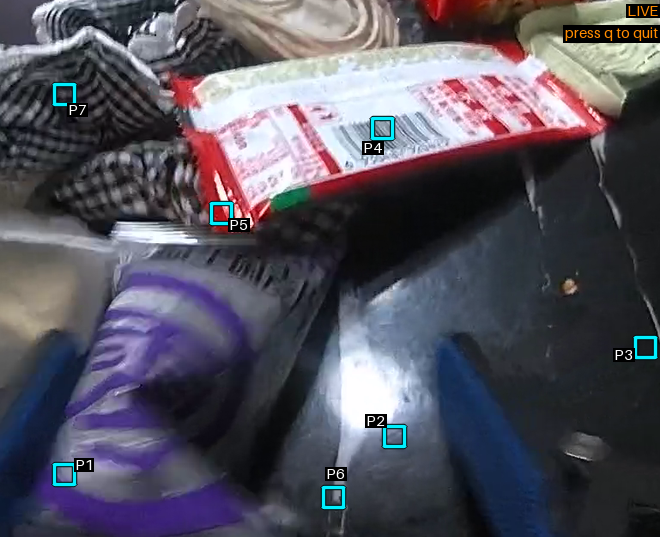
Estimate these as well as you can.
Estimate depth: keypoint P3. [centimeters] 12.2 cm
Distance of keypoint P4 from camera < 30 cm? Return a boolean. true
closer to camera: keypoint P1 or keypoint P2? keypoint P1
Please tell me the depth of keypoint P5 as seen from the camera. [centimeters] 11.8 cm
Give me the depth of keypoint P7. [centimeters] 12.5 cm
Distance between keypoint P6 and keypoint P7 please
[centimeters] 12.5 cm
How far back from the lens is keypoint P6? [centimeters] 11.6 cm
